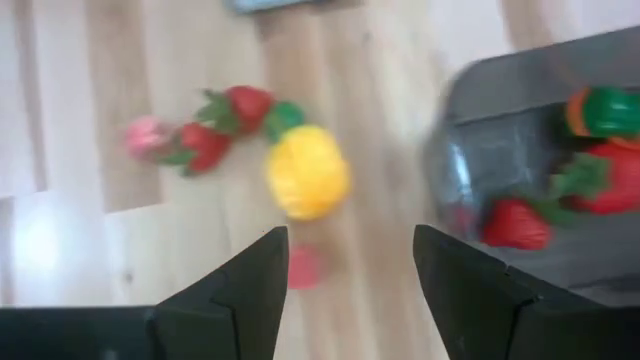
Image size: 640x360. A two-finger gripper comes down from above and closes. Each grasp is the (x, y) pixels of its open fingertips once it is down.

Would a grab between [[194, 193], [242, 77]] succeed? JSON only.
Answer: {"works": true}

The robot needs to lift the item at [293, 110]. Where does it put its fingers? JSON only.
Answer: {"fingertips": [[248, 158], [281, 78]]}

